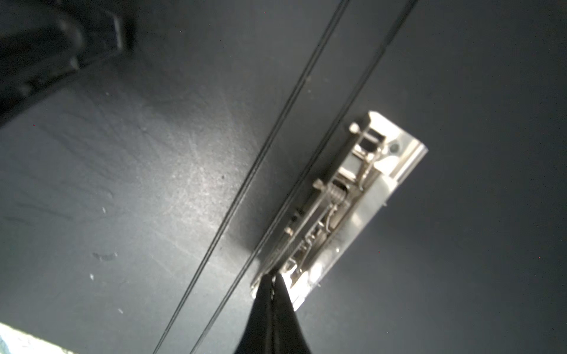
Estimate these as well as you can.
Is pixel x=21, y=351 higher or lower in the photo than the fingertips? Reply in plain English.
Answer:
In the photo, pixel x=21, y=351 appears lower than the fingertips.
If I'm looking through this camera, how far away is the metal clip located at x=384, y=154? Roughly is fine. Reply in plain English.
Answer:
The distance from the camera to the metal clip is 80 millimeters.
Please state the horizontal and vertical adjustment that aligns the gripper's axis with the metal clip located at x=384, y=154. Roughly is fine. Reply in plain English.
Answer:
To center the metal clip located at x=384, y=154 on the tool axis, the gripper moves 46 millimeters to the right and 58 millimeters up.
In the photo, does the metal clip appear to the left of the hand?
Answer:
nope
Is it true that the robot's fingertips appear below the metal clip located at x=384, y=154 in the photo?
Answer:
Yep.
